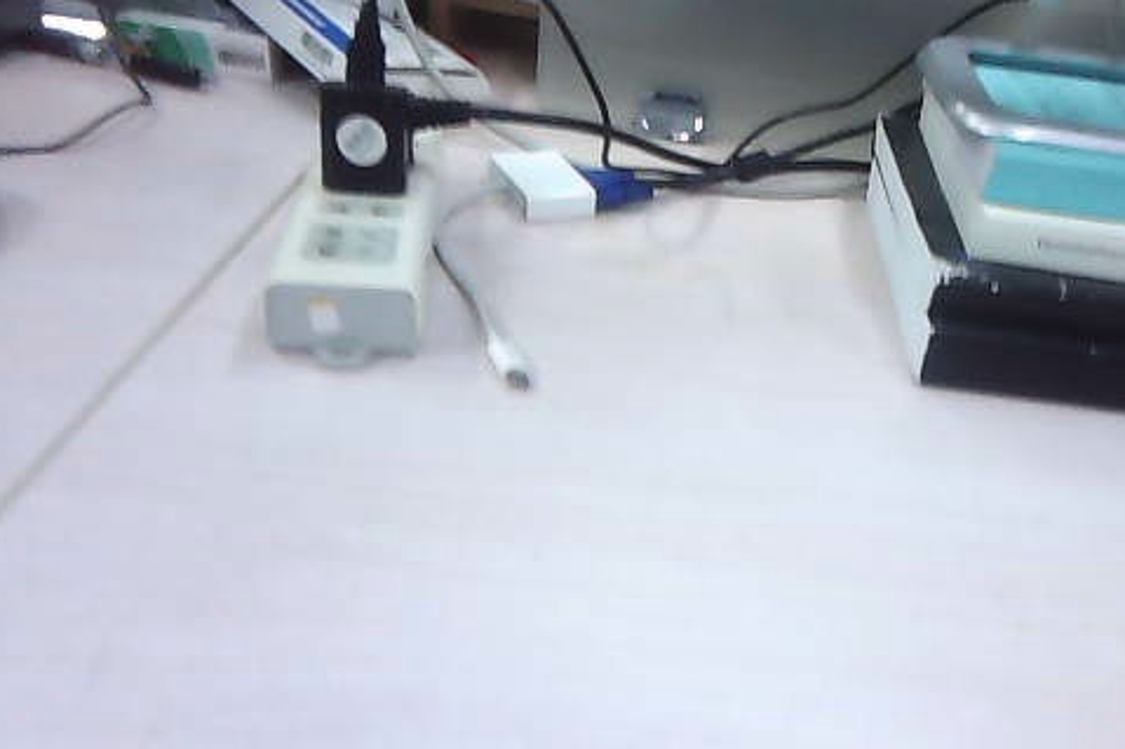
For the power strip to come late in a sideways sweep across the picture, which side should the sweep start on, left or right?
right

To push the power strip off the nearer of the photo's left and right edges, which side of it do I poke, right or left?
right

